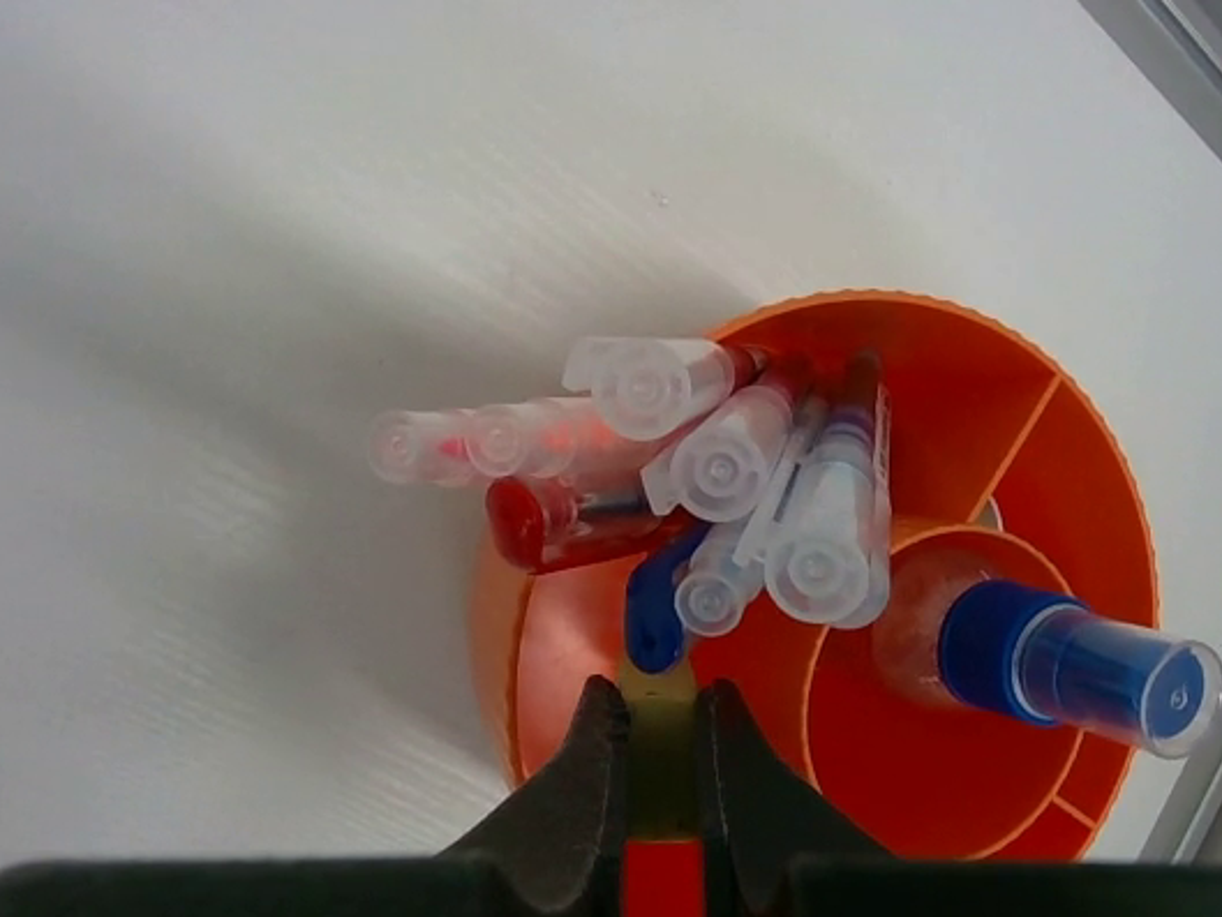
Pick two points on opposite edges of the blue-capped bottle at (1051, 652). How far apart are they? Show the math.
Actual span ≈ 2.1 cm
Endpoints: (1027, 721), (1072, 598)
Span in pixels = √((1072 − 1027)² + (721 − 598)²) = 131 px
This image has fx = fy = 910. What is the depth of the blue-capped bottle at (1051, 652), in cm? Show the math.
Distance from the camera = focal length × actual span / span in pixels = 910 × 2.1 / 131 = 14.6 cm
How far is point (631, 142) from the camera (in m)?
0.247
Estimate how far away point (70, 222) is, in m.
0.204
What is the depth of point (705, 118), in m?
0.253
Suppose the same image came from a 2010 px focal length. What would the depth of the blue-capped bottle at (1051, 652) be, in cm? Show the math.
Distance from the camera = focal length × actual span / span in pixels = 2010 × 2.1 / 131 = 32.2 cm
